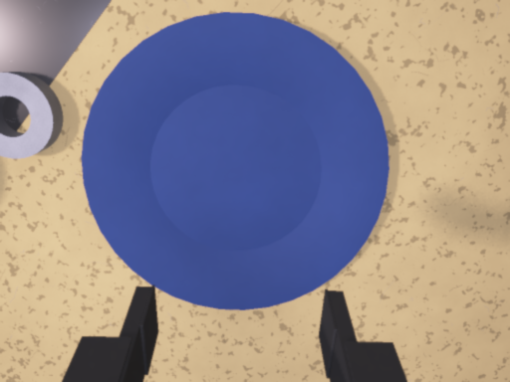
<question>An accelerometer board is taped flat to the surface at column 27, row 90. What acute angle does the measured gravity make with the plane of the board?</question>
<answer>about 90°</answer>
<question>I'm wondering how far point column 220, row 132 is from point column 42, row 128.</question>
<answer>about 138 mm</answer>
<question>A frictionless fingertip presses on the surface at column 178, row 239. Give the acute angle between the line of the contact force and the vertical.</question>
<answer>about 18°</answer>
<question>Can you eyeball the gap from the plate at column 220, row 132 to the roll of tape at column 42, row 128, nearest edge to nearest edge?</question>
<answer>about 23 mm</answer>
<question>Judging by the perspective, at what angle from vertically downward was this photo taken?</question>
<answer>about 17°</answer>
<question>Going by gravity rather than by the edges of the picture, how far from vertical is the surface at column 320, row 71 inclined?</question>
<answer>about 80°</answer>
